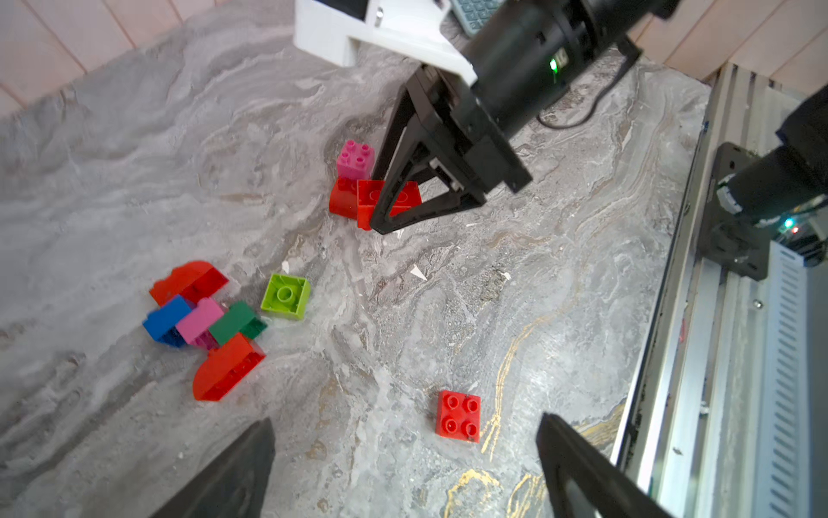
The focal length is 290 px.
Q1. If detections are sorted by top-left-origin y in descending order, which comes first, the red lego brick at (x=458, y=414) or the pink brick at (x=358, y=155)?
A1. The red lego brick

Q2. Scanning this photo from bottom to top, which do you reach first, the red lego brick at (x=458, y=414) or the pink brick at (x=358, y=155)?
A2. The red lego brick

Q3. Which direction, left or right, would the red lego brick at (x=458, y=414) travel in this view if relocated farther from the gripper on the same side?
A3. Right

